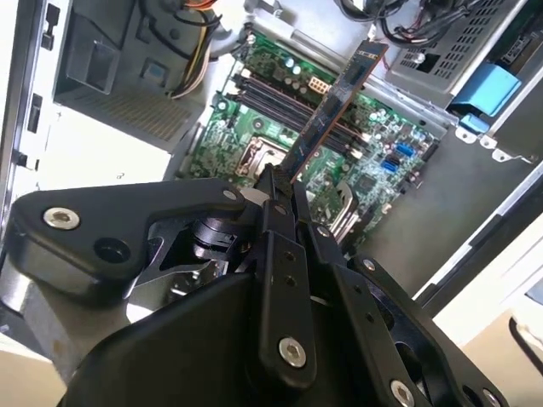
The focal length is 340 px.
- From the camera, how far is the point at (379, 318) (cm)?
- Approximately 8 centimeters.
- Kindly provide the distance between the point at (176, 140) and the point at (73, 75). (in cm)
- About 8 centimeters apart.
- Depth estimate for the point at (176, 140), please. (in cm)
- It's about 26 centimeters away.
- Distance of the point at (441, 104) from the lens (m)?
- 0.24 meters.
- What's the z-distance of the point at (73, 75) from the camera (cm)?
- It's 21 centimeters away.
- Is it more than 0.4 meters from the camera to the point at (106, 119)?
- no
